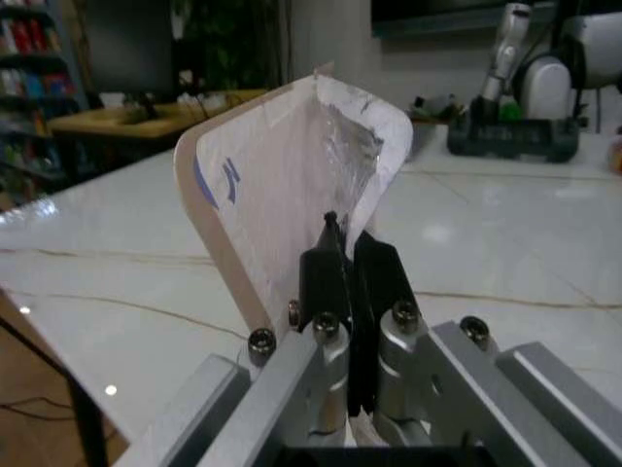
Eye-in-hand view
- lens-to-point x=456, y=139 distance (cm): 58.8
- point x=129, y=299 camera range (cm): 34.7
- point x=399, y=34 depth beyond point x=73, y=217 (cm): 161.1
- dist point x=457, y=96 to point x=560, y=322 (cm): 223.7
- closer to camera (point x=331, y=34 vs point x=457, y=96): point x=457, y=96
